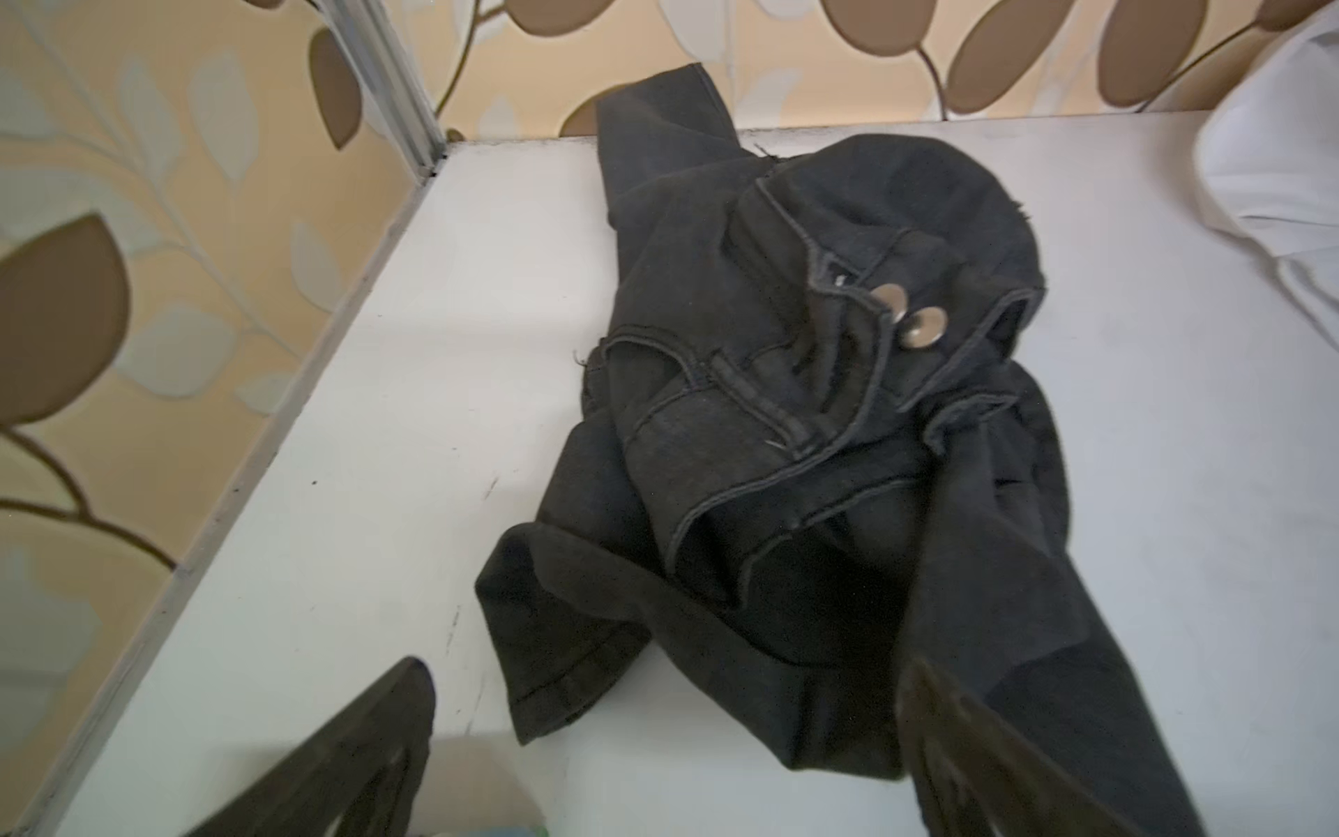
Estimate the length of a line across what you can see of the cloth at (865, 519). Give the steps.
Real size: about 24.8 cm
Opposite edges: (829, 768), (921, 138)
Size in pixels = sqrt((921 - 829)^2 + (768 - 138)^2) = 637 px
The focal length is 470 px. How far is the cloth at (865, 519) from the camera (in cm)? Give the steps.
Depth = focal length * real size / size in pixels = 470 * 24.8 / 637 = 18.3 cm
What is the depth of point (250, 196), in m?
0.33
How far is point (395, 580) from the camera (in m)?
0.24
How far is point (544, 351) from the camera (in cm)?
30.9
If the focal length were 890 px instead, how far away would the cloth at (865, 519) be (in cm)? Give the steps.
Depth = focal length * real size / size in pixels = 890 * 24.8 / 637 = 34.6 cm
